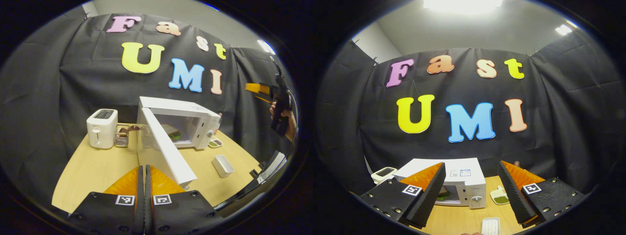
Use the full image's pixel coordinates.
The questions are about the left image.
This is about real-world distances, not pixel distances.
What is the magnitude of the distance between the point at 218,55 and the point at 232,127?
3.433 feet

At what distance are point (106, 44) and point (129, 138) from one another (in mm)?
849

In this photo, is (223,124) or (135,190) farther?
(223,124)

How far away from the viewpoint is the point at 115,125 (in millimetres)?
580

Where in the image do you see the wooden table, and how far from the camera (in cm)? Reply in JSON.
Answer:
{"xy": [97, 170], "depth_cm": 33.6}

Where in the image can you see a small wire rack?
(122, 137)

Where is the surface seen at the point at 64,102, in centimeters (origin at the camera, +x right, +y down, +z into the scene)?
(-71.9, -14.2, 58.5)

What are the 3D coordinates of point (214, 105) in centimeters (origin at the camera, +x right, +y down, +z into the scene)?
(64.8, -15.0, 102.8)

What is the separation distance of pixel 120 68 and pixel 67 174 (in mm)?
806

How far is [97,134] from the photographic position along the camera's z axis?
439 millimetres

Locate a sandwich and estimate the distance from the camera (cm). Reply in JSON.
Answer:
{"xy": [174, 132], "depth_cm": 62.7}

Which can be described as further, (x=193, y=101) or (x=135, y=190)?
(x=193, y=101)

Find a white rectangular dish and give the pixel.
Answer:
(223, 165)

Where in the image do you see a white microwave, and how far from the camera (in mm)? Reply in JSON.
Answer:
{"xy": [194, 114], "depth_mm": 518}

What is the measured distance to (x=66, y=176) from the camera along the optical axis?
0.231 meters

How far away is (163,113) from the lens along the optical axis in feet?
1.563

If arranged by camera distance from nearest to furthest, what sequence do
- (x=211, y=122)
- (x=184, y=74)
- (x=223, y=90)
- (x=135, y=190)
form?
(x=135, y=190)
(x=211, y=122)
(x=184, y=74)
(x=223, y=90)

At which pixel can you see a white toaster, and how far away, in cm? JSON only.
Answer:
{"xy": [101, 129], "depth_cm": 44.2}

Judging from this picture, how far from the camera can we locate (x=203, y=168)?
1.476 feet

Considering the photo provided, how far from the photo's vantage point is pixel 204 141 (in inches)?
23.21

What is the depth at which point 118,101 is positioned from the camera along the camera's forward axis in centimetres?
74.5

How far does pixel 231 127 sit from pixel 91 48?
178.4 centimetres

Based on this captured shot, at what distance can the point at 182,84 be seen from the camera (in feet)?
2.861
